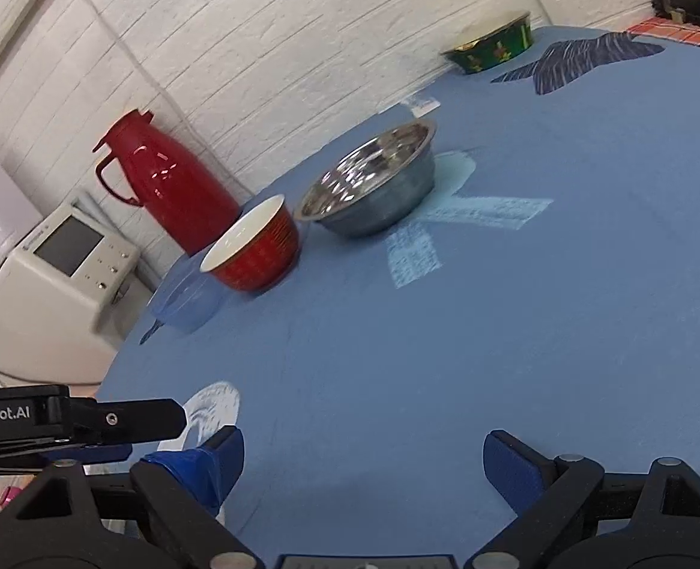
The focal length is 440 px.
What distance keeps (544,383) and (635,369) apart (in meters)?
0.04

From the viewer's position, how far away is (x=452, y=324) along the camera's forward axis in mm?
230

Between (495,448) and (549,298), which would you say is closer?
(495,448)

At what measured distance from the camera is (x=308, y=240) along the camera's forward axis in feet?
1.51

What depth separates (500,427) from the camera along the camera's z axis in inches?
6.53

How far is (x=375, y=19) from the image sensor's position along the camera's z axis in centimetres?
68.6

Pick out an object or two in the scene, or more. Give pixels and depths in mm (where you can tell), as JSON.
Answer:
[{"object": "white appliance", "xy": [50, 280], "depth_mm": 694}, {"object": "blue plastic bowl", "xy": [186, 297]}]

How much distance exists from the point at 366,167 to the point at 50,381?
864mm

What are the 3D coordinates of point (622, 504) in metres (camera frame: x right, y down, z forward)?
(0.056, 0.044, 0.071)

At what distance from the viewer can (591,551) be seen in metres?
0.05

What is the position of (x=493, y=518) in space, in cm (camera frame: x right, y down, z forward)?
(5.1, 8.3, 13.8)

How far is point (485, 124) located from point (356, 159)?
0.445 ft

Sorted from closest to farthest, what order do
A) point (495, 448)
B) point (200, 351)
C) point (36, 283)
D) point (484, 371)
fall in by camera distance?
point (495, 448) < point (484, 371) < point (200, 351) < point (36, 283)

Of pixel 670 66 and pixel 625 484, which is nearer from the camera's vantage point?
pixel 625 484

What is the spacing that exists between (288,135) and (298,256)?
0.45 m

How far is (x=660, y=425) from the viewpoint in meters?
0.12

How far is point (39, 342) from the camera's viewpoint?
0.77 metres

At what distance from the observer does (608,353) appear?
15.8 centimetres
